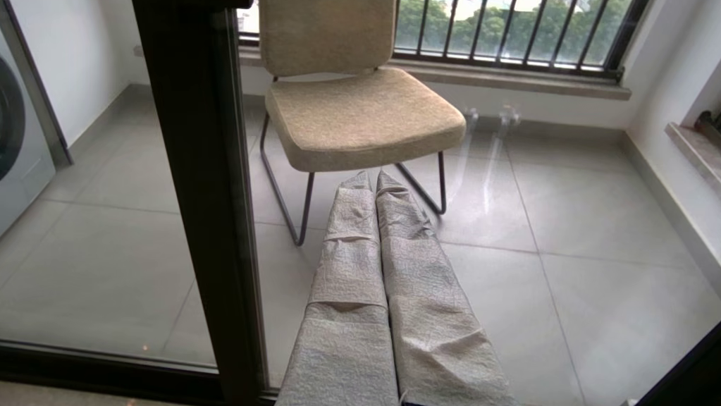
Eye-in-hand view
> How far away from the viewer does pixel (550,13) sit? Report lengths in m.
1.93 m.
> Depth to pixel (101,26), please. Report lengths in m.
1.90 m.
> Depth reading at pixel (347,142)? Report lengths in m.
1.34 m.
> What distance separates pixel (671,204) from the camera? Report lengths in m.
1.79 m.
